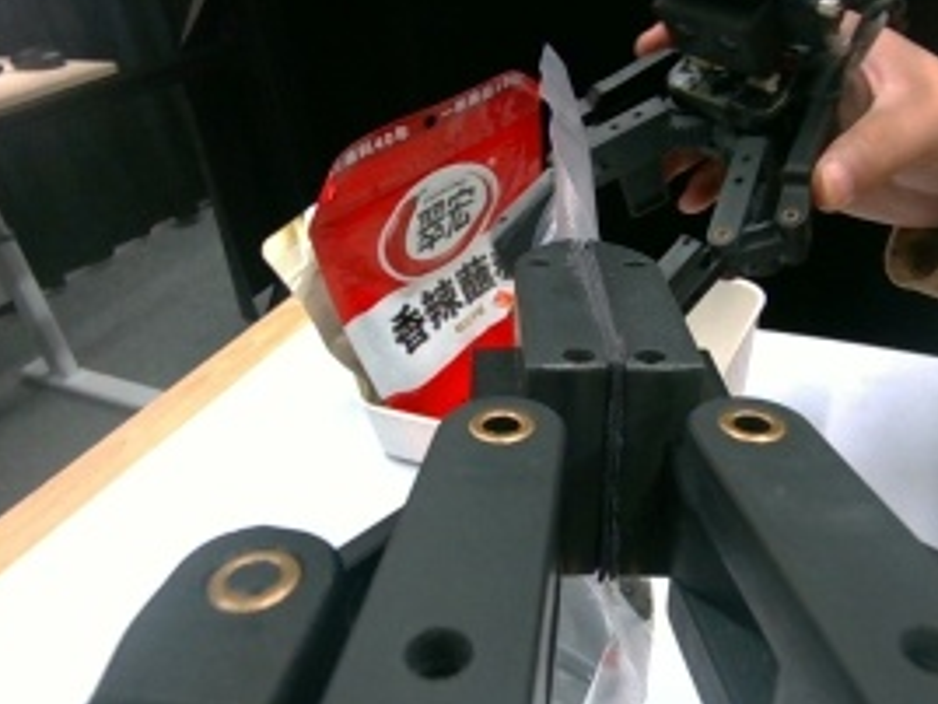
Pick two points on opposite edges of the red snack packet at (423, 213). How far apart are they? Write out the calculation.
Physical size ≈ 17.7 cm
Edges: (392, 405), (441, 104)
Size in pixels = √((441 − 392)² + (405 − 104)²) = 305 px
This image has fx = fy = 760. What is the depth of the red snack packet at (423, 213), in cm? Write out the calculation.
Distance = focal length × physical size ÷ size in pixels = 760 × 17.7 ÷ 305 = 44.1 cm
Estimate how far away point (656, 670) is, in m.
0.357
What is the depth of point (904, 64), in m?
0.272
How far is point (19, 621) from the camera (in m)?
0.411
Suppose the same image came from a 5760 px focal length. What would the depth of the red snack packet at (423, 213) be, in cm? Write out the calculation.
Distance = focal length × physical size ÷ size in pixels = 5760 × 17.7 ÷ 305 = 334.3 cm
